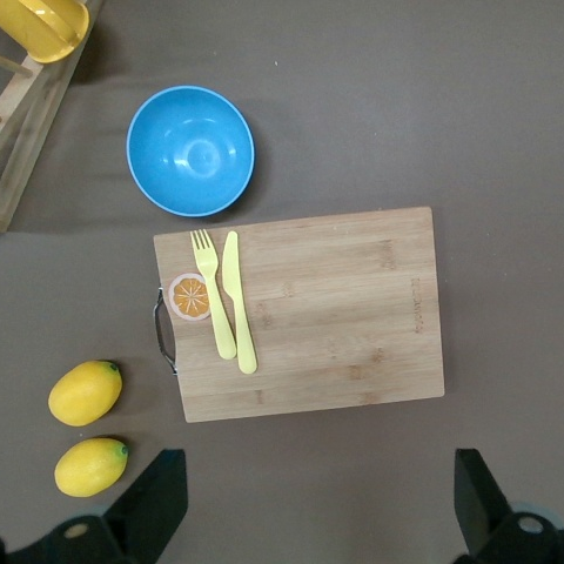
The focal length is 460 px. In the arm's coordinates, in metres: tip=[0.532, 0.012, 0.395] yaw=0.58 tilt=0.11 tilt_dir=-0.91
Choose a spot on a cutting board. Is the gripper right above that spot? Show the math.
Cutting board: at (340, 287)
Where the gripper would land: (338, 275)
Gap right in the picture ~ 0.001 m
Gap up in the picture ~ -0.014 m
Picture right, in the arm's axes = (cos(yaw), sin(yaw)) = (cos(0.58), sin(0.58)) = (0.836, 0.548)
Picture up, in the arm's axes = (-sin(yaw), cos(yaw)) = (-0.548, 0.836)
Move = gap right * picture right + gap up * picture up = 0.001 * (0.836, 0.548) + (-0.014) * (-0.548, 0.836) = (0.009, -0.011) m
Target = tip + move = (0.532, 0.012) + (0.009, -0.011) = (0.541, 0.001) m
Distance to move = sqrt(0.009**2 + (-0.011)**2) = 0.014 m
Lined up (within 0.02 m)? 0.014 < 0.02, so yes
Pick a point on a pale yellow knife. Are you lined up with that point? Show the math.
Pale yellow knife: at (230, 259)
Where the gripper would land: (338, 275)
Gap right in the picture ~ -0.127 m
Gap up in the picture ~ 0.023 m
Picture right, in the arm's axes = (cos(yaw), sin(yaw)) = (cos(0.58), sin(0.58)) = (0.836, 0.548)
Picture up, in the arm's axes = (-sin(yaw), cos(yaw)) = (-0.548, 0.836)
Move = gap right * picture right + gap up * picture up = -0.127 * (0.836, 0.548) + 0.023 * (-0.548, 0.836) = (-0.119, -0.050) m
Target = tip + move = (0.532, 0.012) + (-0.119, -0.050) = (0.413, -0.038) m
Distance to move = sqrt((-0.119)**2 + (-0.050)**2) = 0.129 m
Lined up (within 0.02 m)? 0.129 >= 0.02, so no
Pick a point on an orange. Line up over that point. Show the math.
Orange: at (188, 296)
Where the gripper would land: (338, 275)
Gap right in the picture ~ -0.179 m
Gap up in the picture ~ -0.020 m
Picture right, in the arm's axes = (cos(yaw), sin(yaw)) = (cos(0.58), sin(0.58)) = (0.836, 0.548)
Picture up, in the arm's axes = (-sin(yaw), cos(yaw)) = (-0.548, 0.836)
Move = gap right * picture right + gap up * picture up = -0.179 * (0.836, 0.548) + (-0.020) * (-0.548, 0.836) = (-0.139, -0.115) m
Target = tip + move = (0.532, 0.012) + (-0.139, -0.115) = (0.393, -0.103) m
Distance to move = sqrt((-0.139)**2 + (-0.115)**2) = 0.180 m
Lined up to begin with (within 0.02 m)? 0.180 >= 0.02, so no
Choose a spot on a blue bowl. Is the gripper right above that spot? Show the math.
Blue bowl: at (190, 152)
Where the gripper would land: (338, 275)
Gap right in the picture ~ -0.166 m
Gap up in the picture ~ 0.147 m
Picture right, in the arm's axes = (cos(yaw), sin(yaw)) = (cos(0.58), sin(0.58)) = (0.836, 0.548)
Picture up, in the arm's axes = (-sin(yaw), cos(yaw)) = (-0.548, 0.836)
Move = gap right * picture right + gap up * picture up = -0.166 * (0.836, 0.548) + 0.147 * (-0.548, 0.836) = (-0.219, 0.032) m
Target = tip + move = (0.532, 0.012) + (-0.219, 0.032) = (0.313, 0.044) m
Distance to move = sqrt((-0.219)**2 + 0.032**2) = 0.221 m
Lined up (within 0.02 m)? 0.221 >= 0.02, so no
